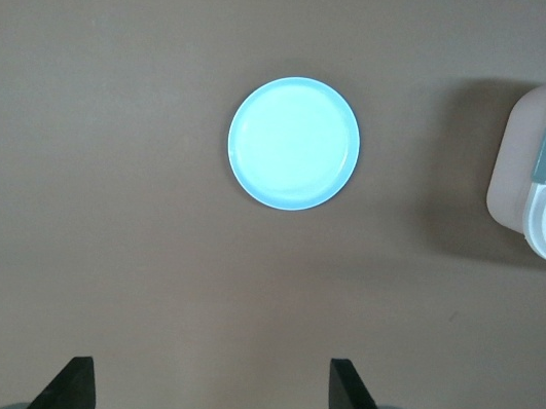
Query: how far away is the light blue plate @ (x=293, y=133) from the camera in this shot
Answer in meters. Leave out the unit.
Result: 0.576
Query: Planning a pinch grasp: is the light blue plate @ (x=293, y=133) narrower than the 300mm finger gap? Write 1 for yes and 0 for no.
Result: 1
